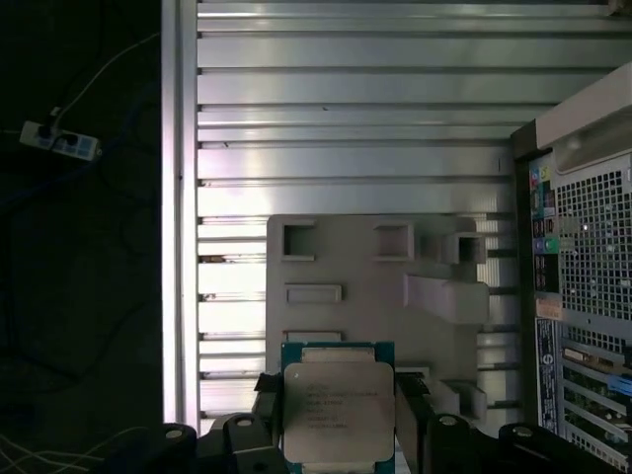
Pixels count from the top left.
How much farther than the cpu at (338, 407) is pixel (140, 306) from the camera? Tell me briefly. Estimated 1051 millimetres.
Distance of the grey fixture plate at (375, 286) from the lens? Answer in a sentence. The grey fixture plate at (375, 286) sits about 400 millimetres away.
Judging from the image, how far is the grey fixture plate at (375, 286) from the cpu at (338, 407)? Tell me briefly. Around 262 millimetres.
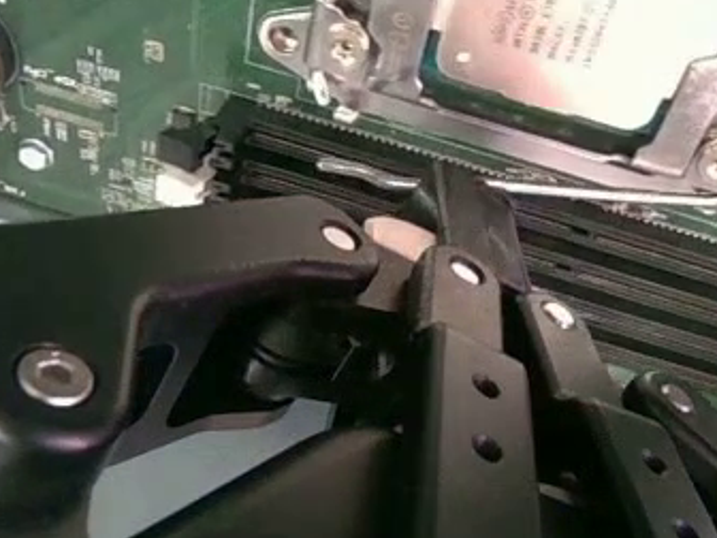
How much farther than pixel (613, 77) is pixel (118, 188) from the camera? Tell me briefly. Estimated 56 millimetres.
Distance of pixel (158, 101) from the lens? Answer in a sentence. Pixel (158, 101) sits about 176 millimetres away.
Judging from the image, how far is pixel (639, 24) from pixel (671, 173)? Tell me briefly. Around 31 millimetres.
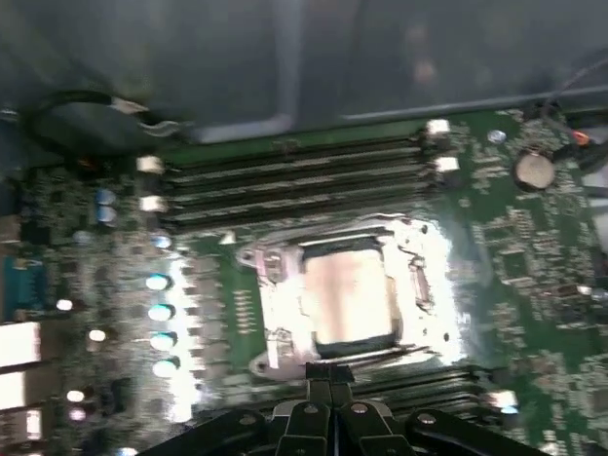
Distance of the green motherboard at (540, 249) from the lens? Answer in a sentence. The green motherboard at (540, 249) sits about 208 millimetres away.
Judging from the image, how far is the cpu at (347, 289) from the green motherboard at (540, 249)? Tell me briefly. Around 110 millimetres.
